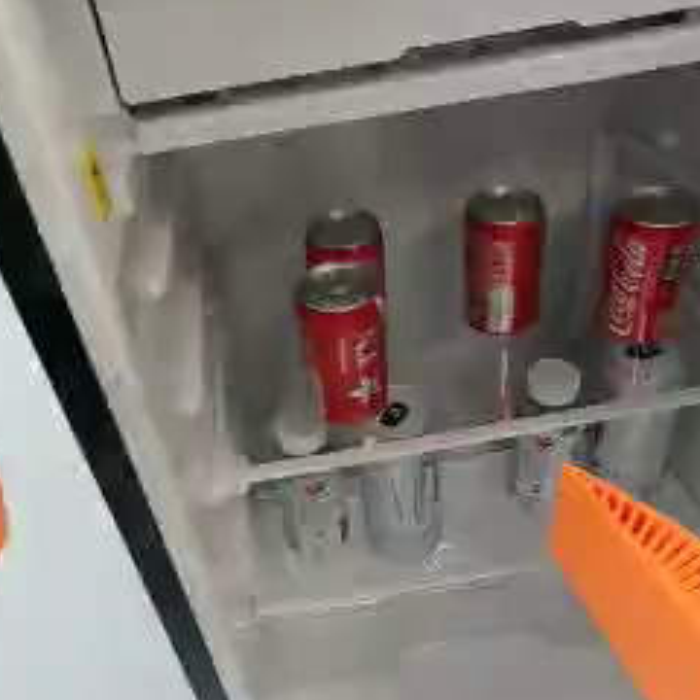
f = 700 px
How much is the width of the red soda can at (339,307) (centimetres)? 5.1
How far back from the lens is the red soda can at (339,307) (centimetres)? 43.5
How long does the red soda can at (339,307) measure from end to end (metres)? 0.107
